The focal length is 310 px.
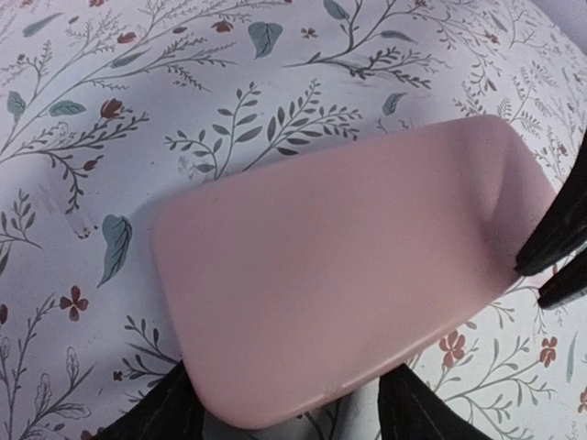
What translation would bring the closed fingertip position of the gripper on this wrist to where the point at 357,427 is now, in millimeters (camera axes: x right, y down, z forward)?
(25, 28, 3)

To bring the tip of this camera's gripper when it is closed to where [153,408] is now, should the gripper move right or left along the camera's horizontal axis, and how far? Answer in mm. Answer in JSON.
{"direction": "left", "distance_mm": 34}

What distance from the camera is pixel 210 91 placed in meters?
0.135

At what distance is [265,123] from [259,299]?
84 mm

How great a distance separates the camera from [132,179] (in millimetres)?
115

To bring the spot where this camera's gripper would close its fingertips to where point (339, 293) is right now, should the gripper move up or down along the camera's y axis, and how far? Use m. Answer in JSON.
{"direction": "up", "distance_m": 0.031}

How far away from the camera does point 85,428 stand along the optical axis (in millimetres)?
80

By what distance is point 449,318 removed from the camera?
0.261 feet

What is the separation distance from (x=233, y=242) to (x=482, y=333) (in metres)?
0.118

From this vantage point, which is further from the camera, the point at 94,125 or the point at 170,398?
the point at 94,125

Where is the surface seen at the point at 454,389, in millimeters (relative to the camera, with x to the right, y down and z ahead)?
(70, 74, 106)

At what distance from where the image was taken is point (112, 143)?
11.9 centimetres

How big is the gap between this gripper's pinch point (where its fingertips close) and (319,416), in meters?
0.023

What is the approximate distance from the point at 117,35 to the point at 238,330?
0.171 m

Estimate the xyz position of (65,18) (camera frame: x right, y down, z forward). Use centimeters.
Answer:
(-14.9, -13.1, 14.1)

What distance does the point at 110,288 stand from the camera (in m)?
0.100

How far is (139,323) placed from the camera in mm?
98

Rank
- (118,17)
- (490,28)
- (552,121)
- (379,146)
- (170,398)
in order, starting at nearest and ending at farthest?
(170,398) < (379,146) < (118,17) < (552,121) < (490,28)

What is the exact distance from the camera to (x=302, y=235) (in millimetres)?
84

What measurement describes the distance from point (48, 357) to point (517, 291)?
0.696 feet

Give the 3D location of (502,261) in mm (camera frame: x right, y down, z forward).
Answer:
(73, 16, 90)

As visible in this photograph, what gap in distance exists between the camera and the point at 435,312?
3.14 inches

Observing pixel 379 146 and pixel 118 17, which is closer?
pixel 379 146

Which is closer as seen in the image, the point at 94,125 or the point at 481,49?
the point at 94,125

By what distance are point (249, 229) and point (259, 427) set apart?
0.053 metres

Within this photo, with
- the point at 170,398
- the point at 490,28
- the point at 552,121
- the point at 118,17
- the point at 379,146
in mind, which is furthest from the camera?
the point at 490,28

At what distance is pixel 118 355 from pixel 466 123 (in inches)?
6.41
